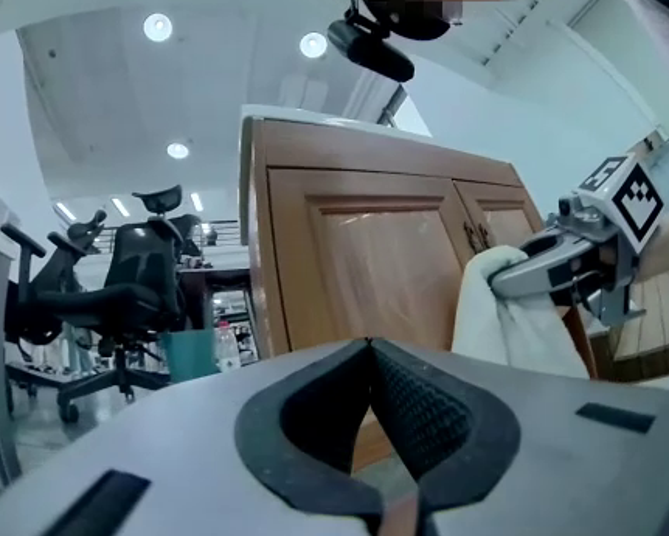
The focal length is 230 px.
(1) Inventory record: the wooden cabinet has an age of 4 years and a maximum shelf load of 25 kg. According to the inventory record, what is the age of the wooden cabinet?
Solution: 4 years
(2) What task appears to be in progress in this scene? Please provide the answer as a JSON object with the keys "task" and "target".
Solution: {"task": "wiping with a cloth", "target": "wooden cabinet"}
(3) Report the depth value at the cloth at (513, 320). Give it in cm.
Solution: 19.0 cm
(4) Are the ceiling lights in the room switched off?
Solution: No, they are lit.
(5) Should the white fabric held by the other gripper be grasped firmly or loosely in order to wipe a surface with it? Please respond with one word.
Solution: Firmly
